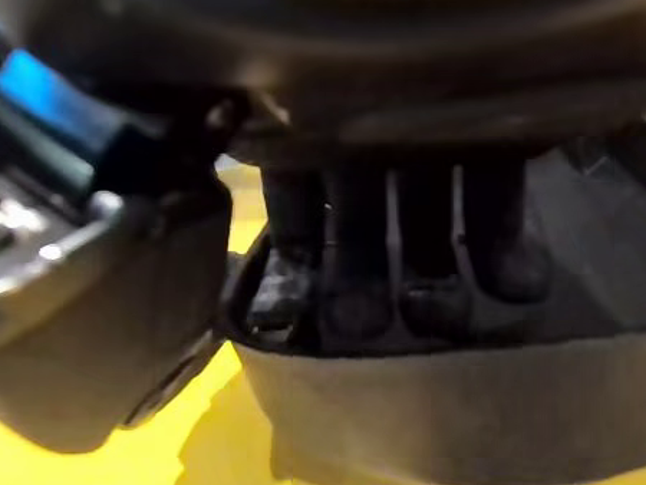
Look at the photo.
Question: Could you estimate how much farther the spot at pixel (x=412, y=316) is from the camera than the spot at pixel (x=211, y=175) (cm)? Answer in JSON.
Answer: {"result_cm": 3.5}

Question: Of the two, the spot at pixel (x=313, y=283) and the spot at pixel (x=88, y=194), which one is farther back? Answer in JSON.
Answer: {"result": "spot at pixel (x=313, y=283)"}

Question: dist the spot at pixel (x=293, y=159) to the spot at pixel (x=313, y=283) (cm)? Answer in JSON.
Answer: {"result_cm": 3.9}

